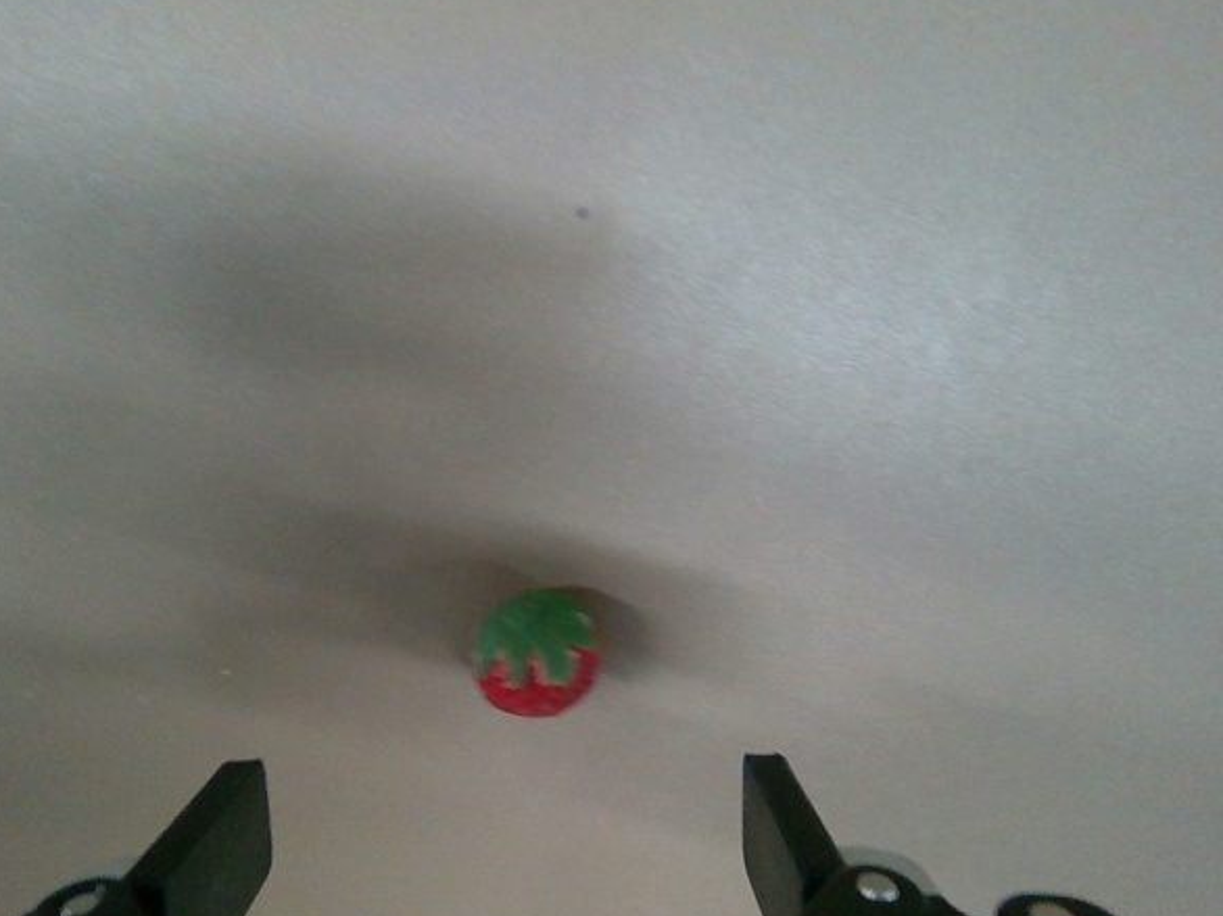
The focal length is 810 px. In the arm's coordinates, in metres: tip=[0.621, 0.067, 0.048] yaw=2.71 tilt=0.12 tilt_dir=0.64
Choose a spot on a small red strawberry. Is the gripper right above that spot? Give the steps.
Small red strawberry: at (539, 656)
Spot straight below the gripper: (519, 705)
Offset right in the picture ≈ 0.004 m
Offset up in the picture ≈ 0.012 m
Picture right, in the arm's axes = (cos(yaw), sin(yaw)) = (cos(2.71), sin(2.71)) = (-0.908, 0.418)
Picture up, in the arm's axes = (-sin(yaw), cos(yaw)) = (-0.418, -0.908)
Move = offset right · picture right + offset up · picture up = 0.004 · (-0.908, 0.418) + 0.012 · (-0.418, -0.908) = (-0.009, -0.009) m
Goal = tip + move = (0.621, 0.067) + (-0.009, -0.009) = (0.612, 0.058) m
Distance to move = √((-0.009)² + (-0.009)²) = 0.013 m
Lined up (within 0.02 m)? 0.013 < 0.02, so yes
